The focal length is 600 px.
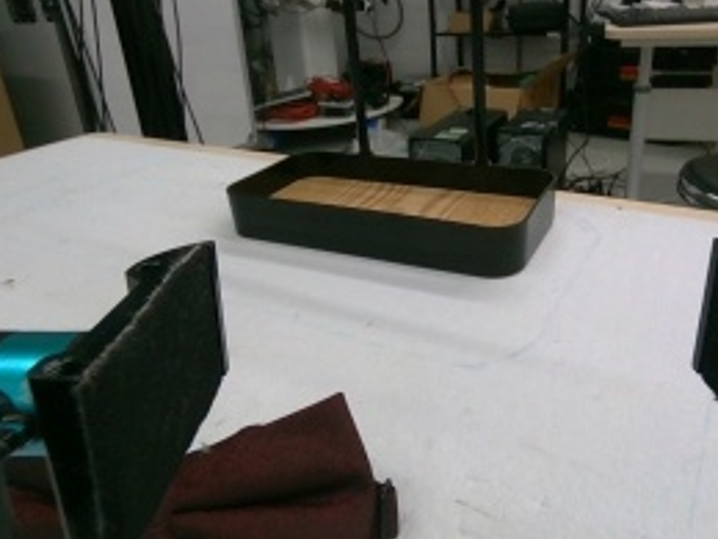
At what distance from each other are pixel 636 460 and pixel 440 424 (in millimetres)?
68

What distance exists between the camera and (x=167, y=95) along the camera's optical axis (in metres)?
1.433

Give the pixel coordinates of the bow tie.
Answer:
(269, 493)

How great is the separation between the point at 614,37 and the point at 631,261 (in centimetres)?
114.5

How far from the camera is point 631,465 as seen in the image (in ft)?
0.640

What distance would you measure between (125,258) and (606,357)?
0.289 metres

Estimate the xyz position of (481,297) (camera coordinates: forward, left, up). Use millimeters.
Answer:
(300, -62, -14)

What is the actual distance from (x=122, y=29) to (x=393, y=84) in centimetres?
215.2

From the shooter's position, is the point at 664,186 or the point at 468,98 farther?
the point at 468,98

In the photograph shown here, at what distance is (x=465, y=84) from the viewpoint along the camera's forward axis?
2.678 m

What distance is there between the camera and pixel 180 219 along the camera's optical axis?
436mm

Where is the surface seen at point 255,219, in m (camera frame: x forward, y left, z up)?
(0.386, 0.065, 0.032)

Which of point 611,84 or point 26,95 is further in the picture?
point 611,84

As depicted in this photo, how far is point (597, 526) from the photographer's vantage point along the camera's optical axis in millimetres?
176

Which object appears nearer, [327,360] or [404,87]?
[327,360]

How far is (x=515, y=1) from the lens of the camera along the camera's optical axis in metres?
2.973

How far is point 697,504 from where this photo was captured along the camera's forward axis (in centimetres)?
17.8

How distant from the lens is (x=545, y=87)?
100.15 inches
